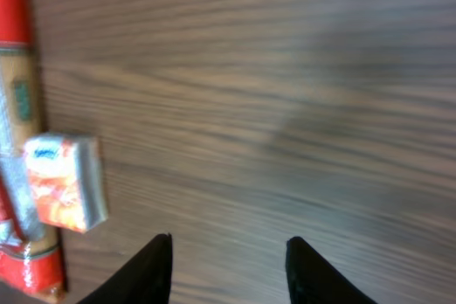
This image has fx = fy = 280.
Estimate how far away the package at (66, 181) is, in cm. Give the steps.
Physical size ≈ 5.3 cm
Opposite edges: (32, 187), (100, 177)
Size in pixels = sqrt((100 - 32)^2 + (187 - 177)^2) = 69 px
Depth = focal length * physical size / size in pixels = 280 * 5.3 / 69 = 21.5 cm
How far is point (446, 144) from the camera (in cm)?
14.2
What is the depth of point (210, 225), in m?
0.209
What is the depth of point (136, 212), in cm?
23.2
